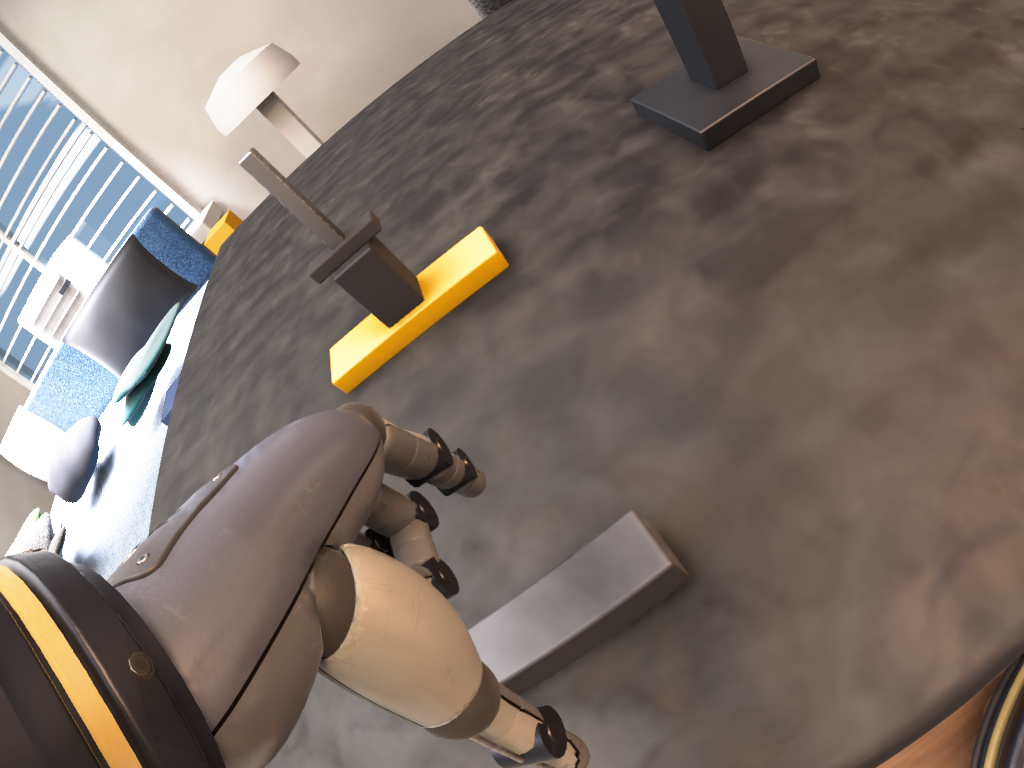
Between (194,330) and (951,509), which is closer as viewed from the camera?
(951,509)

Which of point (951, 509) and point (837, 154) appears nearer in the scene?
point (951, 509)

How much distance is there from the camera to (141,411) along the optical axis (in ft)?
4.496

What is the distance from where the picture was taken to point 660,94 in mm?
360

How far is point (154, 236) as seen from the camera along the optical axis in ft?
5.798

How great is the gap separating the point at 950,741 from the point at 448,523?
0.908 metres

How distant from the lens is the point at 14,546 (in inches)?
55.52

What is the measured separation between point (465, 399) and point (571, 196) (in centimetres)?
17.6

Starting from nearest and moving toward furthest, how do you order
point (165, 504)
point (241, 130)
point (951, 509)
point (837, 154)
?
point (951, 509) < point (837, 154) < point (165, 504) < point (241, 130)

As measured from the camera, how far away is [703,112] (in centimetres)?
31.9

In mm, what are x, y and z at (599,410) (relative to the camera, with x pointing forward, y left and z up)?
(264, -44, -13)

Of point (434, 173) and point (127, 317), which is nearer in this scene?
point (434, 173)

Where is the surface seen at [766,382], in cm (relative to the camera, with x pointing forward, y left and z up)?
(22.0, -11.5, 0.1)

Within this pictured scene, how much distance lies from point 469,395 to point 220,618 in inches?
10.22

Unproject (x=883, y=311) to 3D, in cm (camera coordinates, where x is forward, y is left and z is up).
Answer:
(20.1, -17.2, 3.3)

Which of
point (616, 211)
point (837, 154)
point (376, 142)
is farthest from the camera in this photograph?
point (376, 142)

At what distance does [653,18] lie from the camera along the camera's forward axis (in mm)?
495

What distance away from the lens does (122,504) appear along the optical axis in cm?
128.7

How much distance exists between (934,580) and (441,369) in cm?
30.2

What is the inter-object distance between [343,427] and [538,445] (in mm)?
162

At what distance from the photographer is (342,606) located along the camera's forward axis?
0.283 feet

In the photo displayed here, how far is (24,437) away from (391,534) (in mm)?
2691

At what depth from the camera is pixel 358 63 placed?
1990mm
